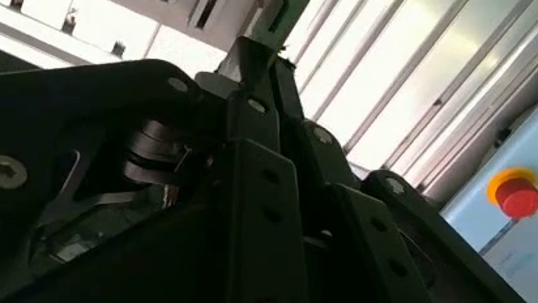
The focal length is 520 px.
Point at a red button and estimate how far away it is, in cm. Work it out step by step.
Position in the image: (517, 197)
Edge pixels: (510, 179), (528, 215)
Size in pixels = √((528 - 510)² + (215 - 179)²) = 40 px
Real size ≈ 2.9 cm
Depth = focal length × real size / size in pixels = 520 × 2.9 / 40 = 37.7 cm
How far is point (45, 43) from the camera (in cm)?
39.0
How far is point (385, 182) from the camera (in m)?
0.121
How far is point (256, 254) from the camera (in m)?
0.072
